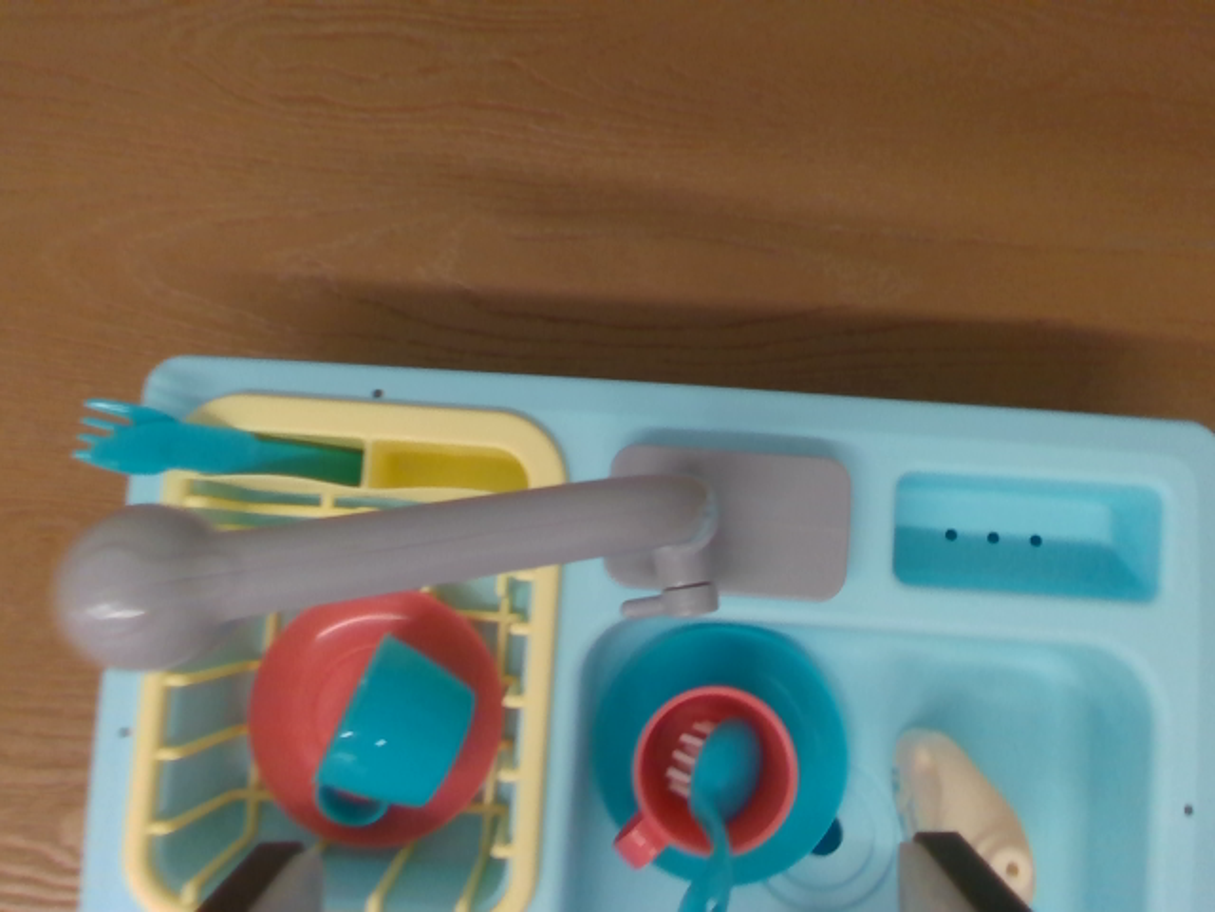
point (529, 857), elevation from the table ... 10 centimeters.
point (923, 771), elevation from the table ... 8 centimeters.
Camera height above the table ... 51 centimeters.
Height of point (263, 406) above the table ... 11 centimeters.
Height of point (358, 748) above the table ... 10 centimeters.
